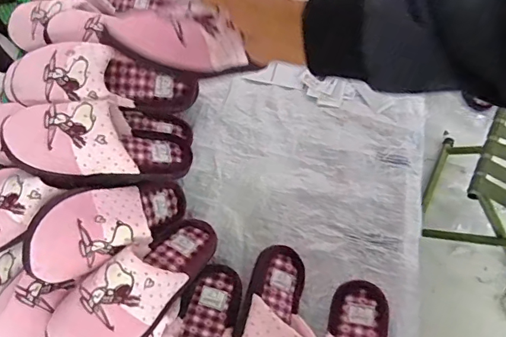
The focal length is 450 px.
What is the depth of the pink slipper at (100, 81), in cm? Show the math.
Opposite edges: (6, 73), (198, 84)
True span across the view ~ 26.6 cm
Span in the image = sqrt((198 - 6)**2 + (84 - 73)**2) = 192 px
Depth = focal length * true span / span in the image = 450 * 26.6 / 192 = 62.3 cm
